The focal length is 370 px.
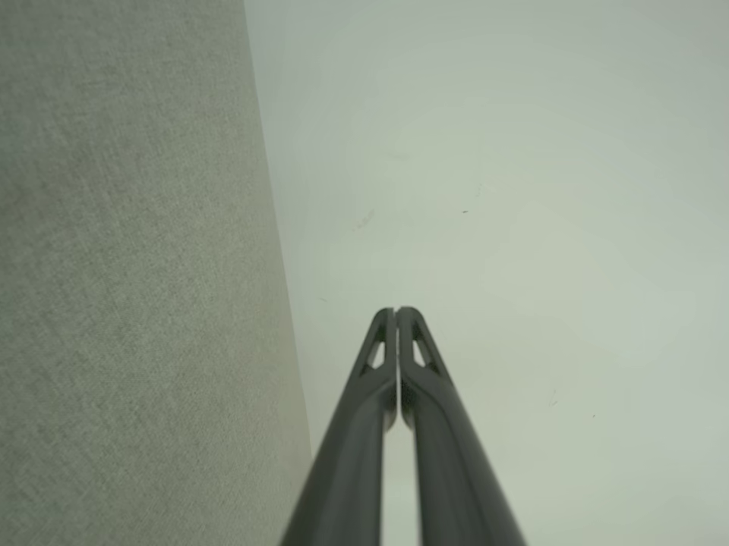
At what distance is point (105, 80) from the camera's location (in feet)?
0.518

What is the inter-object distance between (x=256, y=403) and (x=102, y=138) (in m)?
0.227

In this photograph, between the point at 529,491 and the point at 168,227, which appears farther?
the point at 529,491

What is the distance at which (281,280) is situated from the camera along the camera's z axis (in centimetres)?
40.0

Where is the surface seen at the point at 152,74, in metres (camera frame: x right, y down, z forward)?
(-0.103, -0.097, 0.187)

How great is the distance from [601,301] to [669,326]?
0.166m

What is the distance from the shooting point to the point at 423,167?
0.573 meters

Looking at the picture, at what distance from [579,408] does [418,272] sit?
0.518 m

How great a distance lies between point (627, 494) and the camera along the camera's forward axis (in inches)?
36.64

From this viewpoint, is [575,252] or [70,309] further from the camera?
[575,252]

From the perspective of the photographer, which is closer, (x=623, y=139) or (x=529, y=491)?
(x=623, y=139)

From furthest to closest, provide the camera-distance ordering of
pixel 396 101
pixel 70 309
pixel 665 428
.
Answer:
pixel 665 428, pixel 396 101, pixel 70 309

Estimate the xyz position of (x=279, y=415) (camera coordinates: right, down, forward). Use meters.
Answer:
(-0.086, 0.146, 0.380)

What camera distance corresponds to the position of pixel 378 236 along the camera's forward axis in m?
0.633

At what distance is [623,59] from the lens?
1.579ft

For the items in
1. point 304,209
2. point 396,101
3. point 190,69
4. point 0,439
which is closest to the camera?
point 0,439

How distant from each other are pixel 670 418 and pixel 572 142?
724 millimetres

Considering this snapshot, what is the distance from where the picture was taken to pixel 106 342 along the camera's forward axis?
15.6cm

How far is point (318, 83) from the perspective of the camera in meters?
0.525

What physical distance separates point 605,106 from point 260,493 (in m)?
0.646

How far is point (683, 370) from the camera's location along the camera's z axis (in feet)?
2.379

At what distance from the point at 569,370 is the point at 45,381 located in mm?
836

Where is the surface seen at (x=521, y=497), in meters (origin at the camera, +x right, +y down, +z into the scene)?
(0.439, 0.631, 0.971)
